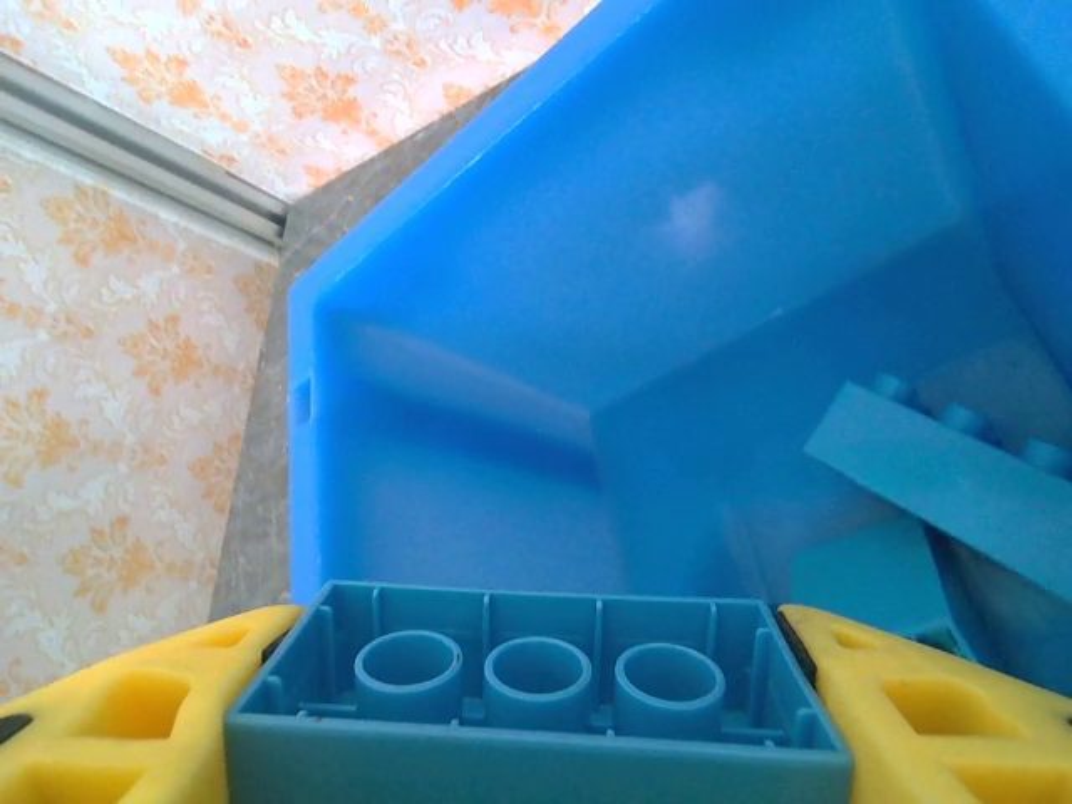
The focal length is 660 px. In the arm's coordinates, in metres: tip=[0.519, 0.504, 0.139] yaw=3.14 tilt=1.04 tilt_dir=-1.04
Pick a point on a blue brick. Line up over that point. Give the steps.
Blue brick: pixel (536, 669)
Where the gripper would land: (545, 642)
Error right in the image ≈ 0.005 m
Error up in the image ≈ -0.003 m
Image right, in the arm's axes = (cos(yaw), sin(yaw)) = (cos(3.14), sin(3.14)) = (-1.000, 0.002)
Image up, in the arm's axes = (-sin(yaw), cos(yaw)) = (-0.002, -1.000)
Move = error right × image right + error up × image up = 0.005 × (-1.000, 0.002) + (-0.003) × (-0.002, -1.000) = (-0.005, 0.003) m
Target = tip + move = (0.519, 0.504) + (-0.005, 0.003) = (0.514, 0.507) m
Distance to move = √((-0.005)² + 0.003²) = 0.006 m
Lined up before the move (within 0.02 m)? 0.006 < 0.02, so yes
